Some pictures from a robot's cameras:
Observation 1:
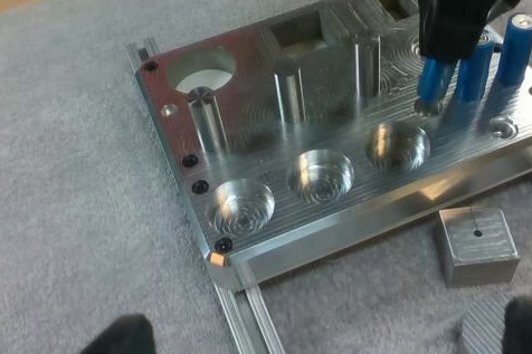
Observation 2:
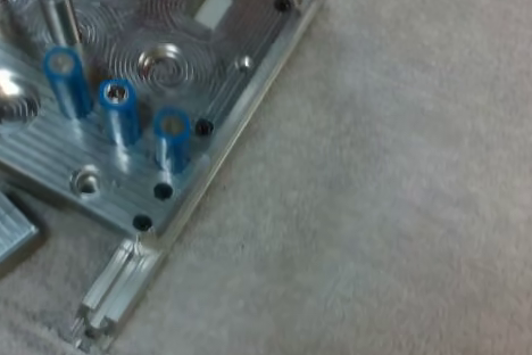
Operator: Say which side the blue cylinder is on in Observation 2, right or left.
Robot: left
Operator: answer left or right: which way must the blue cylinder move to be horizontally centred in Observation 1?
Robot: left
